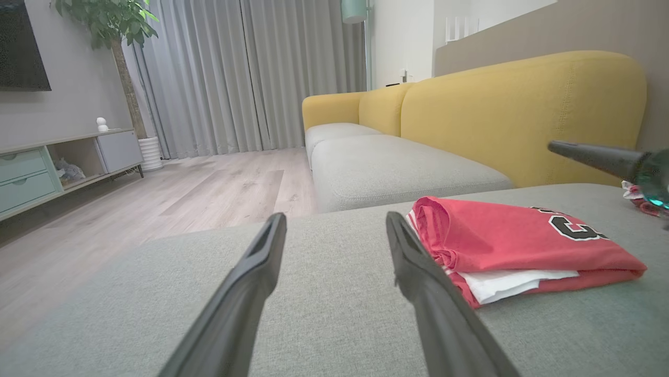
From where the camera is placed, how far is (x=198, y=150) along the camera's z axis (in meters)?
3.52

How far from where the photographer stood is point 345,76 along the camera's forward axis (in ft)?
11.42

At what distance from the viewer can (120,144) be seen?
2240 millimetres

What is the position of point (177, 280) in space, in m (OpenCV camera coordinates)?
(-0.198, 0.103, 0.319)

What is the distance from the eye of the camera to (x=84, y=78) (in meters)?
2.27

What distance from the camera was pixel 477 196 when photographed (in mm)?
526

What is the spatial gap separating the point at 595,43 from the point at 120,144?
313.6 centimetres

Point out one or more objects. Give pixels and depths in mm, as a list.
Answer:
- potted plant [126, 31]: 2358 mm
- yellow backrest [522, 110]: 731 mm

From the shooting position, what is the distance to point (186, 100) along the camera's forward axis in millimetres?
3314

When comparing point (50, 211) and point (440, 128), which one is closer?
point (440, 128)

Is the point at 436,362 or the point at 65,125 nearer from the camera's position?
the point at 436,362

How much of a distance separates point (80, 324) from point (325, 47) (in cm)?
375.1

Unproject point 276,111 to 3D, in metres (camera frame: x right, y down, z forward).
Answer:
(-0.802, -1.217, 3.507)

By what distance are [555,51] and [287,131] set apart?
310.9 centimetres

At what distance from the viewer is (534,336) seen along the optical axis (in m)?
0.21

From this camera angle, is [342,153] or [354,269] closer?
[354,269]

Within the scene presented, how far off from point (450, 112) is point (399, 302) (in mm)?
1071

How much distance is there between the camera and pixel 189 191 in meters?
1.98
